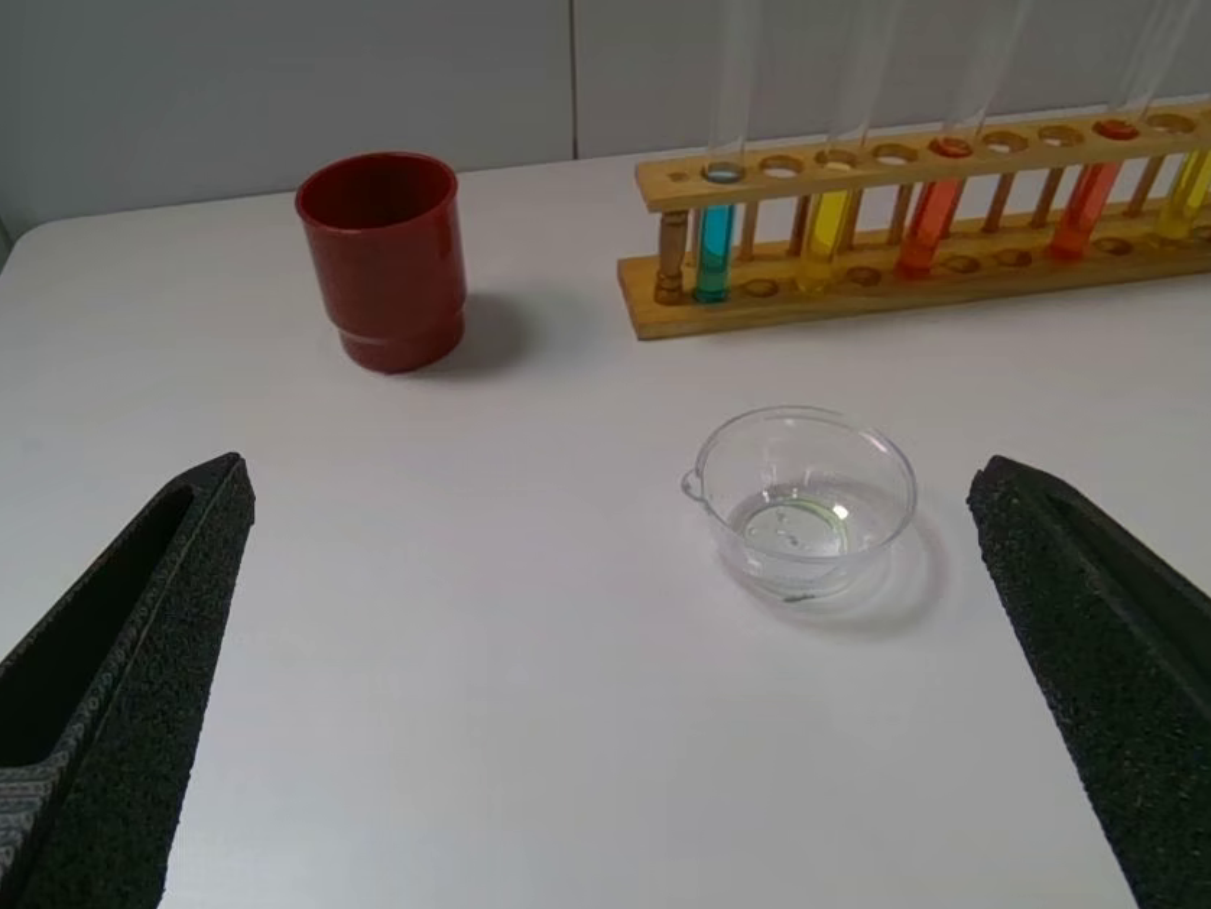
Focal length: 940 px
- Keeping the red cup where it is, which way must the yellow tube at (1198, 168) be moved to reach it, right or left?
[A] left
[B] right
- A
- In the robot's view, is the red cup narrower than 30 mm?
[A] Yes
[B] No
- B
